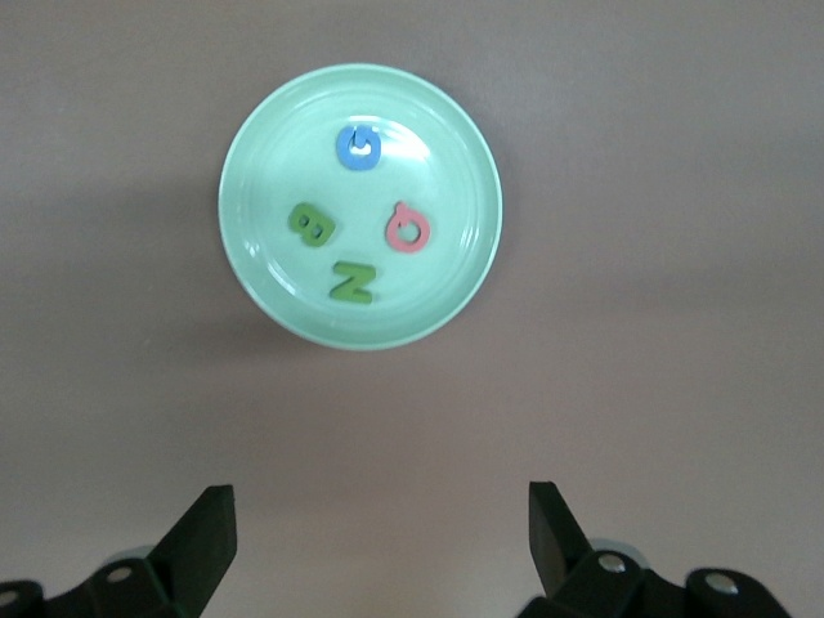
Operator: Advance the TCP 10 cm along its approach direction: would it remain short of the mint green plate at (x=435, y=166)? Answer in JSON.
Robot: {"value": true}
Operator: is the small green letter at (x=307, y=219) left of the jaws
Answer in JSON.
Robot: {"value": true}
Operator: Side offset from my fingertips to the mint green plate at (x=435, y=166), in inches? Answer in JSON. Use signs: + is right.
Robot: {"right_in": 1.1}
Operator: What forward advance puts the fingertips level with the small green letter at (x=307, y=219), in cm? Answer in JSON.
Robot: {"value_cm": 21.6}
